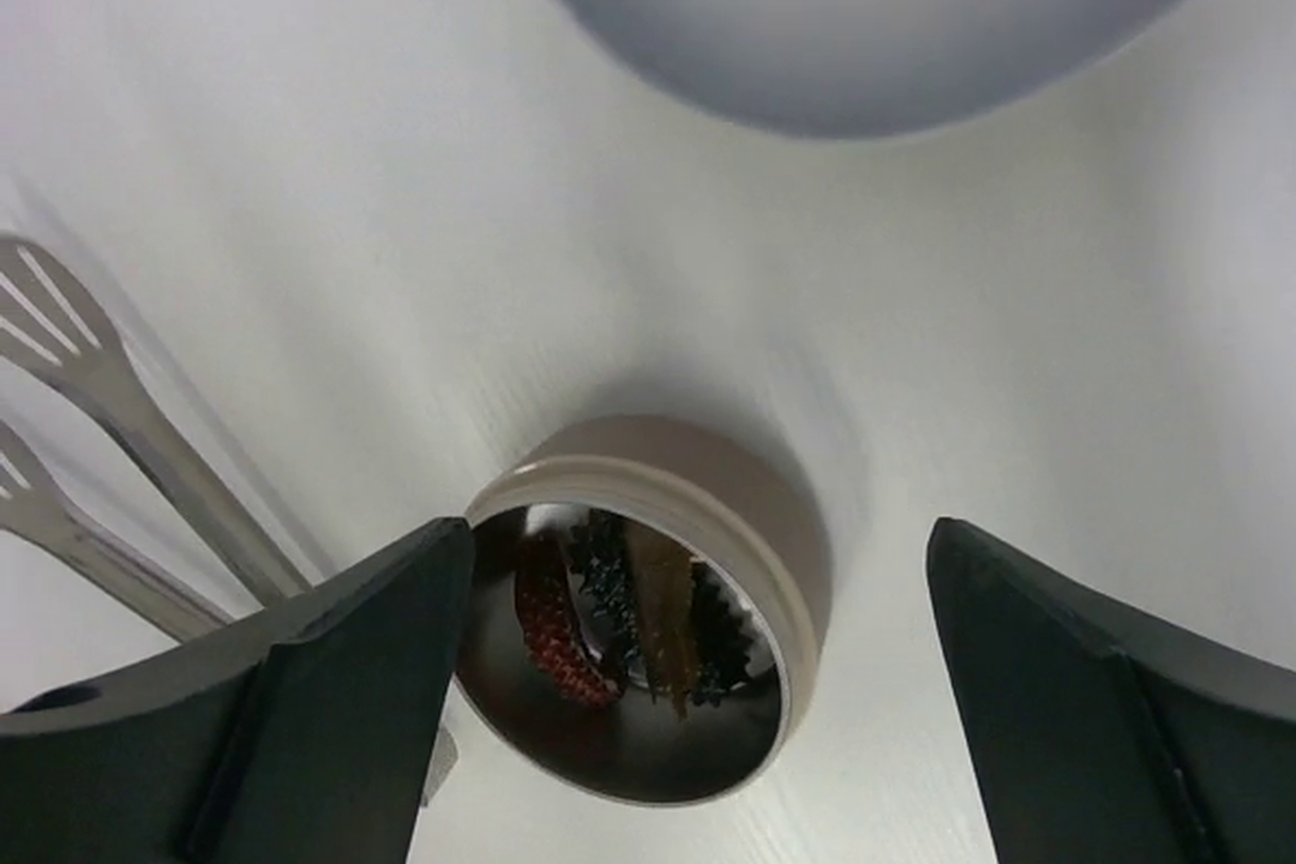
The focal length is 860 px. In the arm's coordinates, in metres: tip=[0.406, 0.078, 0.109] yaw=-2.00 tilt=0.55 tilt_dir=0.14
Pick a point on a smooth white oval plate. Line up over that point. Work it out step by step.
Smooth white oval plate: at (836, 16)
Going straight down, the gripper lands at: (818, 351)
Error right in the image ≈ 0.004 m
Error up in the image ≈ 0.085 m
Image right, in the arm's axes = (cos(yaw), sin(yaw)) = (cos(-2.00), sin(-2.00)) = (-0.416, -0.909)
Image up, in the arm's axes = (-sin(yaw), cos(yaw)) = (0.909, -0.416)
Move = error right × image right + error up × image up = 0.004 × (-0.416, -0.909) + 0.085 × (0.909, -0.416) = (0.076, -0.039) m
Goal = tip + move = (0.406, 0.078) + (0.076, -0.039) = (0.482, 0.039) m
Distance to move = √(0.076² + (-0.039)²) = 0.085 m
Lined up before the move (within 0.02 m)? 0.085 ≥ 0.02, so no
